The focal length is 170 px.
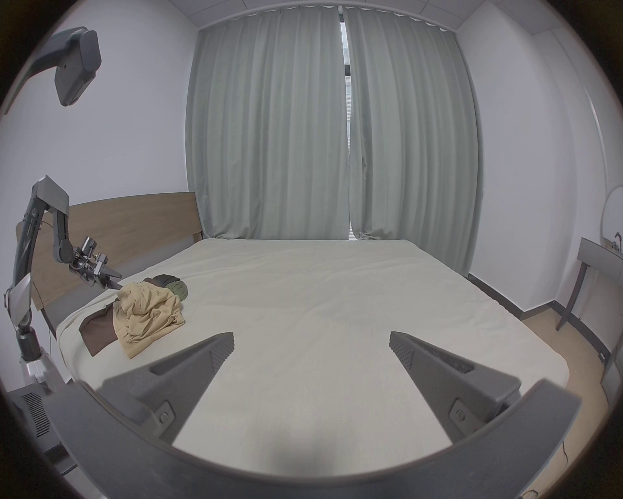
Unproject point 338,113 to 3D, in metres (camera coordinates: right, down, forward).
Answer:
(0.222, -1.109, 1.125)

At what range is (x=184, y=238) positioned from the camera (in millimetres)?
1279

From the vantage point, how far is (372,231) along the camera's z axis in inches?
55.53

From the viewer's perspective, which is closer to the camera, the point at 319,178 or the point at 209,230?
the point at 319,178

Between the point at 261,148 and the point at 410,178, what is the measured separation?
130.4cm

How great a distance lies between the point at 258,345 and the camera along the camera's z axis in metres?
0.407

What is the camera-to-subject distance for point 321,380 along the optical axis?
1.016 ft

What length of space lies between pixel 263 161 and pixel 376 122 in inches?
38.80

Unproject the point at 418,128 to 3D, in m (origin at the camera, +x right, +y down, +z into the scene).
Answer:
(0.906, -1.027, 1.078)

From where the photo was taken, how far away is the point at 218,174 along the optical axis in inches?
53.08

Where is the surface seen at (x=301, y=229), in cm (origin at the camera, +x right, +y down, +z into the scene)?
(-8.6, -18.4, 148.7)

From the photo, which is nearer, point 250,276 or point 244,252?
point 250,276

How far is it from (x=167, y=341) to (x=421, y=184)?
6.072 feet

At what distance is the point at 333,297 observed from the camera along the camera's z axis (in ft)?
2.056

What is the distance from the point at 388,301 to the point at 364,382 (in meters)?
0.343

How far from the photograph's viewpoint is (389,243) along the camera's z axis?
132.8cm

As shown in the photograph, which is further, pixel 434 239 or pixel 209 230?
pixel 209 230

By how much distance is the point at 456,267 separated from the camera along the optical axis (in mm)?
1399

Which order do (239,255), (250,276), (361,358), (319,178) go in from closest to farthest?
1. (361,358)
2. (250,276)
3. (239,255)
4. (319,178)

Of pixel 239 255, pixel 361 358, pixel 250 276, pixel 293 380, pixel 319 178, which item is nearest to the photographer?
pixel 293 380

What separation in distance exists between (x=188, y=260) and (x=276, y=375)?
101.2 cm

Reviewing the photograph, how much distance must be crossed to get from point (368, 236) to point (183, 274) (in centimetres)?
139.0

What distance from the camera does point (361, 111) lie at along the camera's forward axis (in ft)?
3.608
